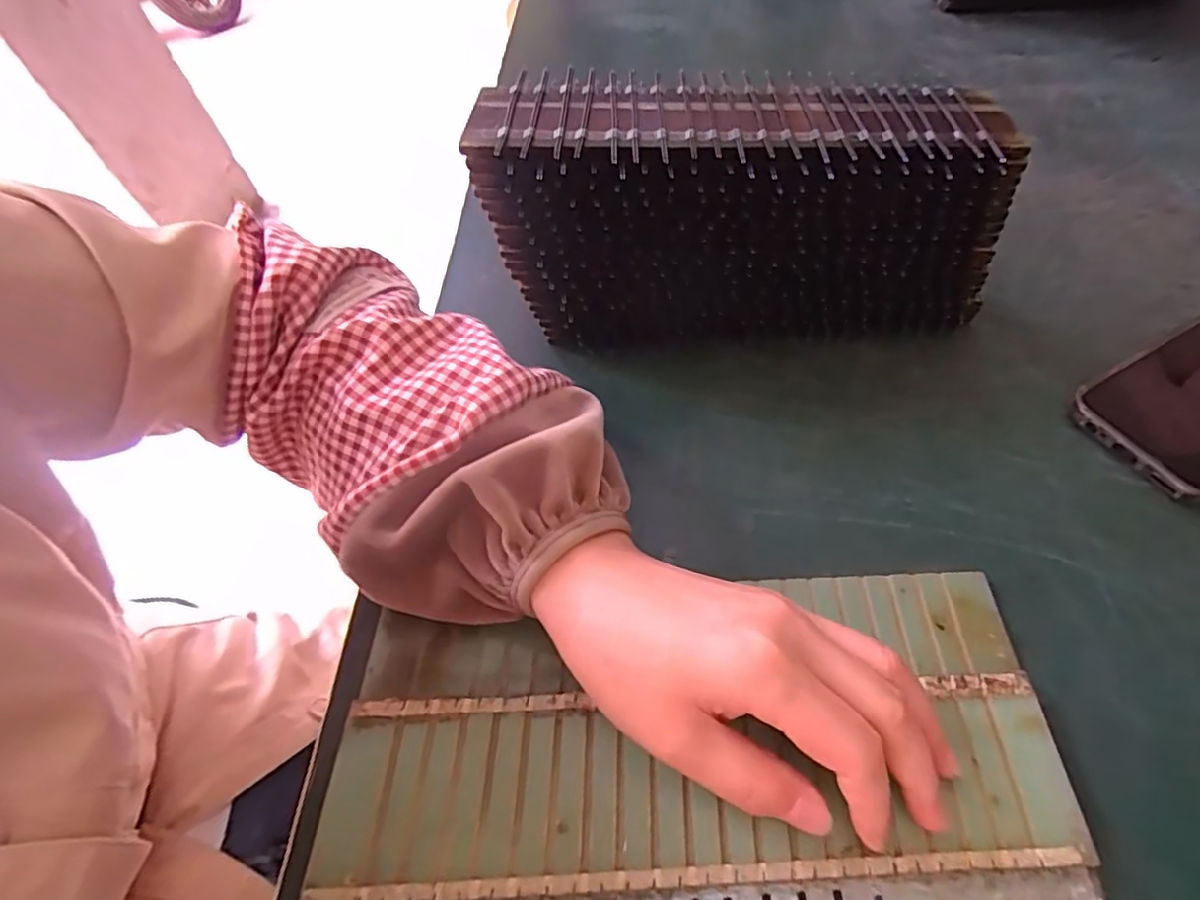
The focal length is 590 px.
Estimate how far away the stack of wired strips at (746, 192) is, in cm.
33.1
